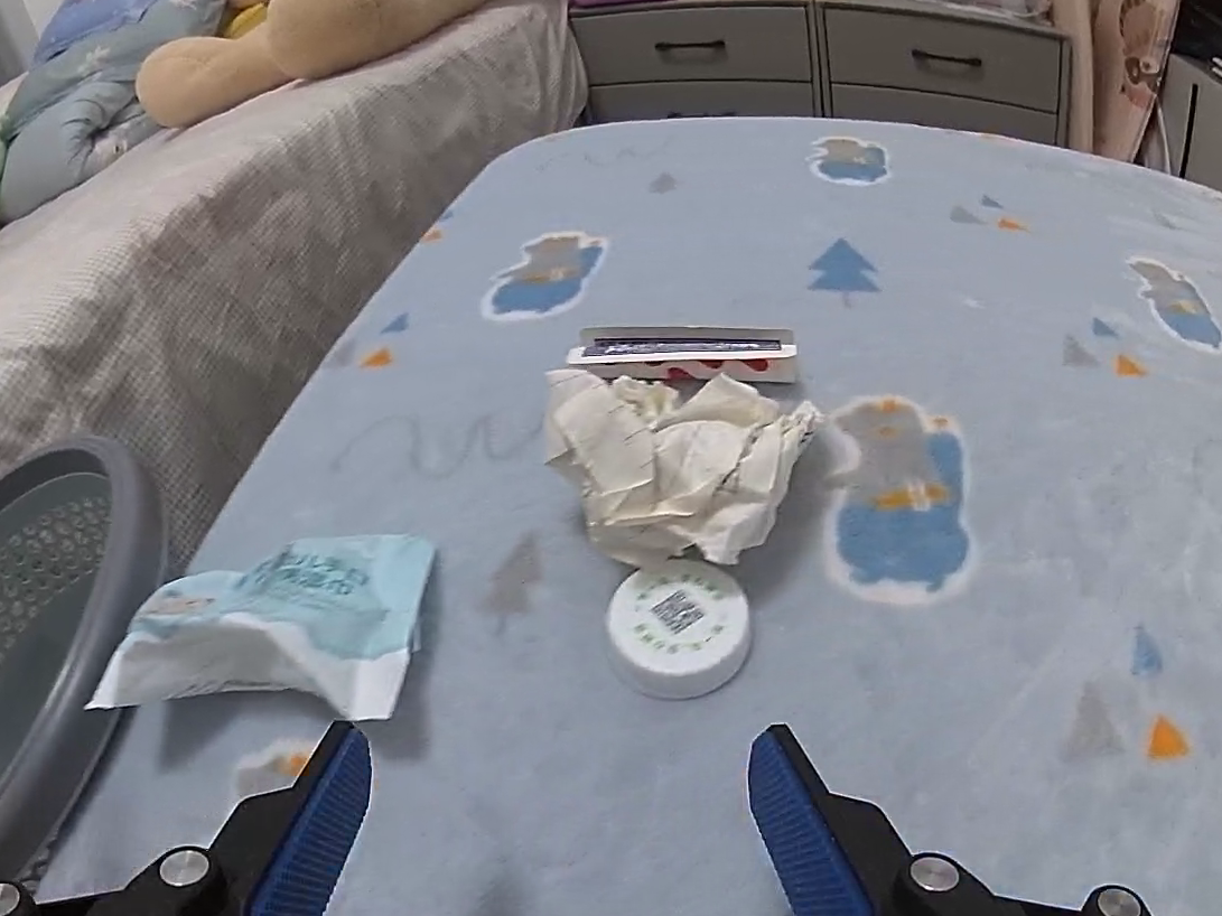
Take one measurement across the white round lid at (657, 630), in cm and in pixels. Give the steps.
Physical span ~ 3.9 cm
Opposite edges: (607, 635), (751, 623)
Span in the image = sqrt((751 - 607)**2 + (635 - 623)**2) = 144 px
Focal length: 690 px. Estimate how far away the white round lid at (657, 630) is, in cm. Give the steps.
Depth = focal length * physical span / span in the image = 690 * 3.9 / 144 = 18.7 cm
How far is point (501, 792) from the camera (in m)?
0.173
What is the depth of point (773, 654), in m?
0.181
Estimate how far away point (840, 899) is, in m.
0.074
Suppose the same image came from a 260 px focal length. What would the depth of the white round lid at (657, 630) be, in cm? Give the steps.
Depth = focal length * physical span / span in the image = 260 * 3.9 / 144 = 7.0 cm
